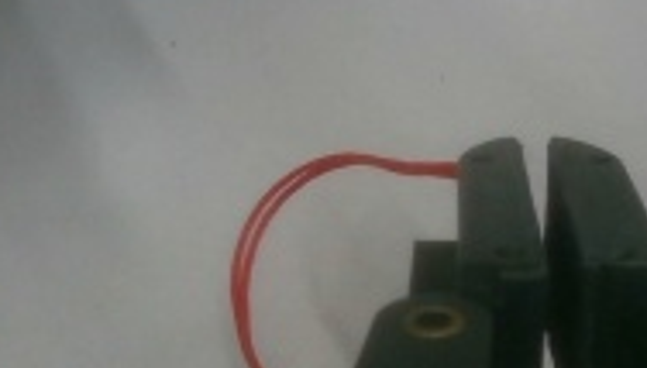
Q: Which one is closer up, the spot at pixel (135,328) or the spot at pixel (559,249)?
A: The spot at pixel (559,249)
Q: Distance of the spot at pixel (342,1) from the lens?
A: 191 mm
Q: Kindly provide the distance between the spot at pixel (476,80) and the spot at pixel (559,249).
A: 95 mm
Q: Range to the spot at pixel (414,63)?
A: 177 mm
Q: What's the depth to the spot at pixel (476,80)?
A: 171 mm
Q: Find the distance between the spot at pixel (628,252) and the spot at pixel (414,63).
A: 113 mm
Q: Determine whether the spot at pixel (628,252) is located at a distance greater than 30 mm from the camera.
A: Yep
